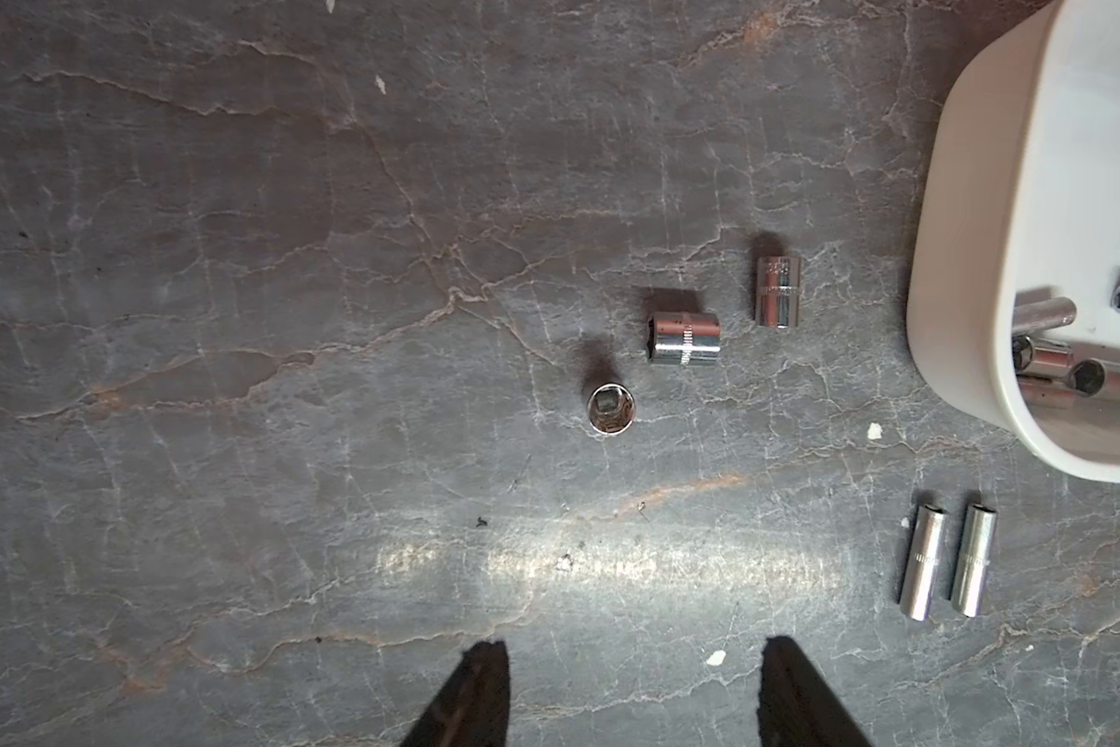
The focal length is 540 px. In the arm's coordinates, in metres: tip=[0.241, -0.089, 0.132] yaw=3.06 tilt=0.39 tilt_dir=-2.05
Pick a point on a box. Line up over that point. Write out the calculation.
Box: at (958, 219)
Where the gripper would land: (585, 460)
Gap right in the image ≈ 0.132 m
Gap up in the image ≈ 0.086 m
Image right, in the arm's axes = (cos(yaw), sin(yaw)) = (cos(3.06), sin(3.06)) = (-0.997, 0.082)
Image up, in the arm's axes = (-sin(yaw), cos(yaw)) = (-0.082, -0.997)
Move = gap right × image right + gap up × image up = 0.132 × (-0.997, 0.082) + 0.086 × (-0.082, -0.997) = (-0.139, -0.075) m
Goal = tip + move = (0.241, -0.089) + (-0.139, -0.075) = (0.102, -0.164) m
Length of the move = √((-0.139)² + (-0.075)²) = 0.158 m
Lined up to begin with (within 0.02 m)? 0.158 ≥ 0.02, so no
